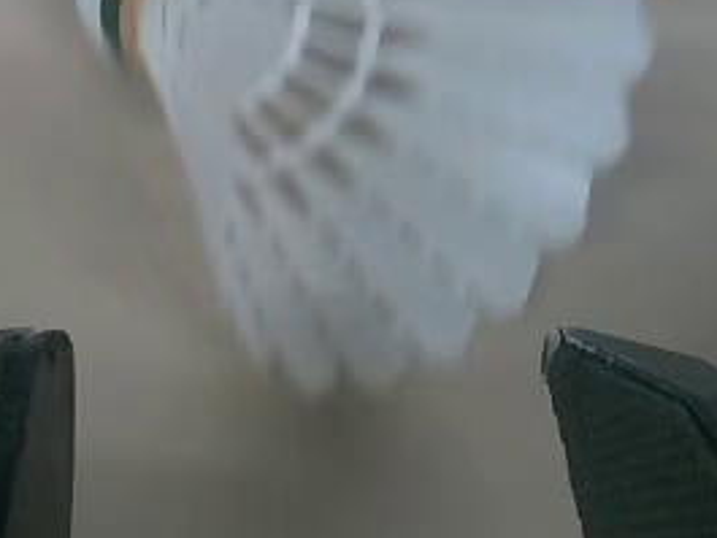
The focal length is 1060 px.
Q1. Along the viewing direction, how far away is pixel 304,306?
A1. About 13 centimetres

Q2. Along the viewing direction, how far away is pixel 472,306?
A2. About 13 centimetres

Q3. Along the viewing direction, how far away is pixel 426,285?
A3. About 13 centimetres

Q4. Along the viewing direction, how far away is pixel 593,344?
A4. About 10 centimetres

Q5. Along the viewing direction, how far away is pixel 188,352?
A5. About 12 centimetres

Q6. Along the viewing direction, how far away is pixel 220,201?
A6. About 14 centimetres

